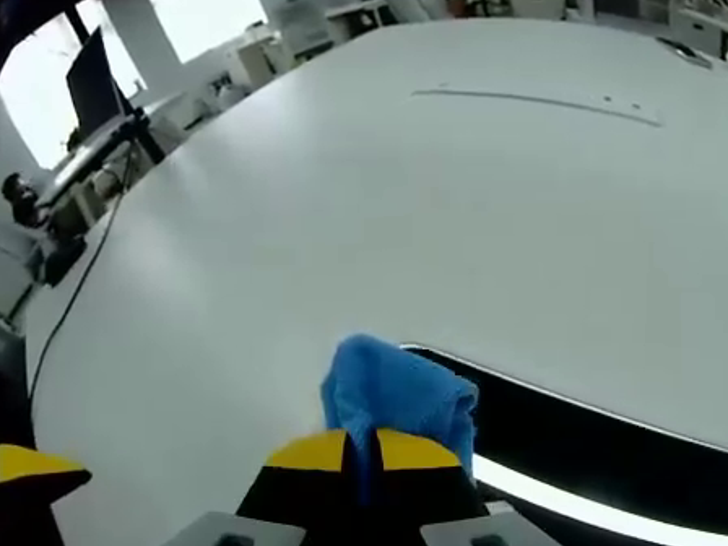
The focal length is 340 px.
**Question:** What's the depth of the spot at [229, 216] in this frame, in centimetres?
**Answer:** ~30.6 cm

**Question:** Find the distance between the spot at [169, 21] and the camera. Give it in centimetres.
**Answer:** ~312.3 cm

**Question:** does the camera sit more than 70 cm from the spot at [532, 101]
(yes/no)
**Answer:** no

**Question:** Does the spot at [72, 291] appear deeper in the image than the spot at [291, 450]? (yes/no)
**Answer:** yes

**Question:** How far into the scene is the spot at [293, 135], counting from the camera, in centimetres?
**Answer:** ~39.7 cm

